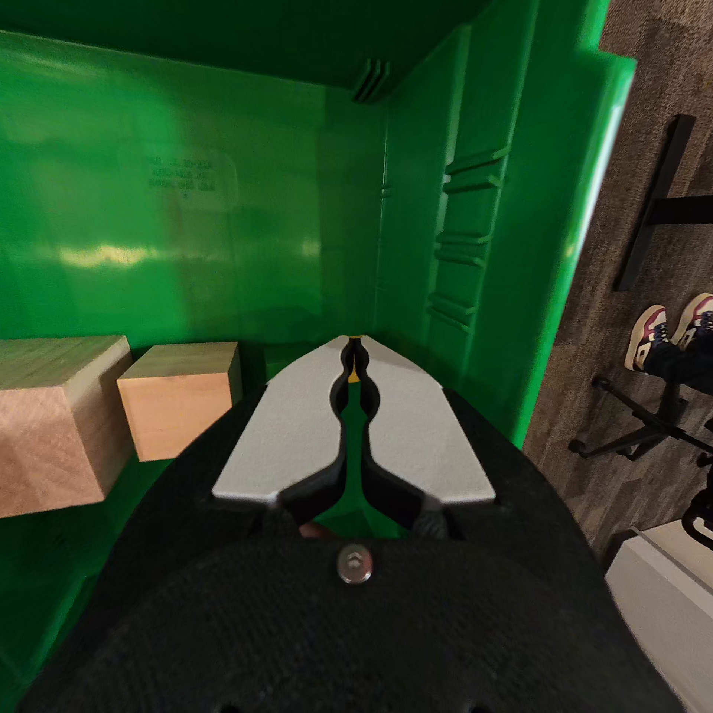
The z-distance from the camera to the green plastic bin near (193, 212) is 0.131 m.
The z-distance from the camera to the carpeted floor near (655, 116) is 0.961 m.
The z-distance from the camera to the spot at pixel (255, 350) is 0.162 m.
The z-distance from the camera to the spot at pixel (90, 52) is 0.105 m.
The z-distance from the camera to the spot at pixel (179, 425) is 0.124 m.
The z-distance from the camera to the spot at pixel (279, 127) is 0.129 m.
